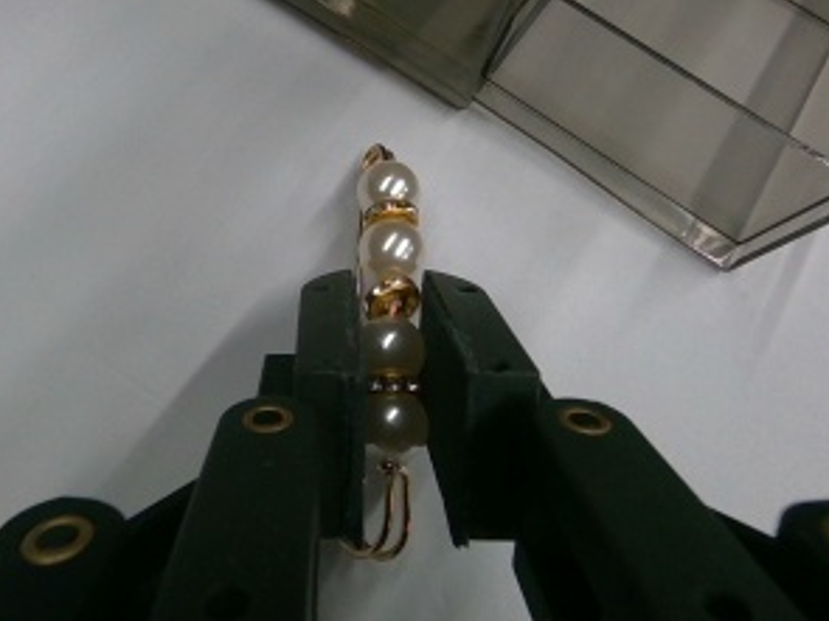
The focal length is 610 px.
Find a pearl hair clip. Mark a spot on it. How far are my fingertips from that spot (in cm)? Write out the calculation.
Where the fingertips would meet: pixel (386, 324), depth: about 11.4 cm
Pearl hair clip: pixel (389, 341), depth: about 9.1 cm
Forward = object depth - fingertip depth = 9.1 - 11.4 = -2.3 cm
Right of the fingertips: about -0.2 cm
Down from the fingertips: about 0.1 cm
Total distance = sqrt(forward^2 + right^2 + down^2) = sqrt((-2.3)^2 + (-0.2)^2 + 0.1^2) = 2.3 cm
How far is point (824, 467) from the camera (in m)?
0.115
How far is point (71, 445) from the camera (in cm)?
10.7
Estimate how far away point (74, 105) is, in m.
0.128
